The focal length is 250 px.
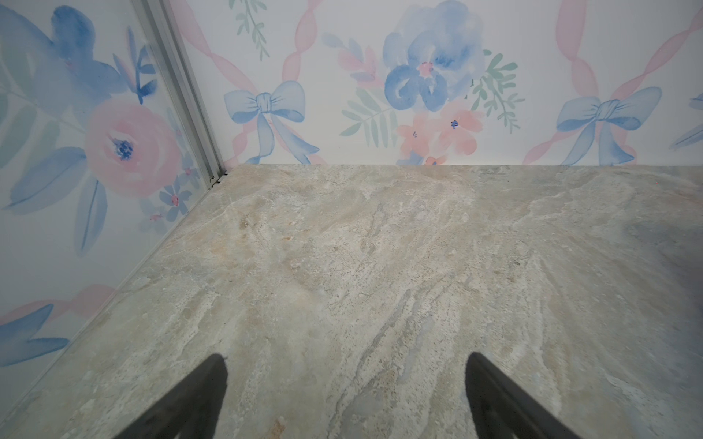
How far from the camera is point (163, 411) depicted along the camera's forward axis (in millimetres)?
65

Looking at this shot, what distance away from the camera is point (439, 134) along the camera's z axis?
1.447 feet

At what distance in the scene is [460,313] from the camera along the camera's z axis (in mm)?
222

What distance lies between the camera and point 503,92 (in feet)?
1.310

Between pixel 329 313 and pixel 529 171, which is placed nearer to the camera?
pixel 329 313

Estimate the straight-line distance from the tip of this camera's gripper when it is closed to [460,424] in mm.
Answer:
125

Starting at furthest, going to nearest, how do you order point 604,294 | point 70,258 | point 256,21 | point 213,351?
point 256,21, point 70,258, point 604,294, point 213,351

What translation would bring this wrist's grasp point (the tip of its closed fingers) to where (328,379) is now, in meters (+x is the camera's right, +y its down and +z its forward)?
(-0.014, 0.060, 0.092)

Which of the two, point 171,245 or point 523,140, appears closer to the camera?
point 171,245

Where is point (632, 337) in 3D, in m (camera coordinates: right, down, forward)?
(0.232, 0.087, 0.199)

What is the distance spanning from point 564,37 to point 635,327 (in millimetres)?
373

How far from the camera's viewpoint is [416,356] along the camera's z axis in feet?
0.643

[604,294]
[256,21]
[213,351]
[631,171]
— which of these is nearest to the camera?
[213,351]

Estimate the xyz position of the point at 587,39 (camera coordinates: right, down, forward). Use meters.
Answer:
(0.348, -0.249, 0.357)

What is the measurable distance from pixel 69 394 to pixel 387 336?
0.250 meters

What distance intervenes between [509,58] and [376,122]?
8.46 inches

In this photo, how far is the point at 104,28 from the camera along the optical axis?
0.964 feet

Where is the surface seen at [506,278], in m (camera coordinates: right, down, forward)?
(0.161, 0.053, 0.249)

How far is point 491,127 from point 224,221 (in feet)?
1.503

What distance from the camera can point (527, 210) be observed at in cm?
33.0

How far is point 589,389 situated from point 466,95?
385 mm

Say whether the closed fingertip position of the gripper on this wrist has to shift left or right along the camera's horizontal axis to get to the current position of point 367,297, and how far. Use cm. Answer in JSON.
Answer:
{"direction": "right", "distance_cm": 2.1}

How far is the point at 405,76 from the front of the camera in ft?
1.298

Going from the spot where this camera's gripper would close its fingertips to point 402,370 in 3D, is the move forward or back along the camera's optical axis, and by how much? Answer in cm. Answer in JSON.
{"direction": "forward", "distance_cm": 9.4}

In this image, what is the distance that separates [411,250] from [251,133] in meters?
0.361

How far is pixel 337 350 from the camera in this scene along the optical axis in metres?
0.203

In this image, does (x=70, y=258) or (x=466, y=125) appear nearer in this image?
(x=70, y=258)
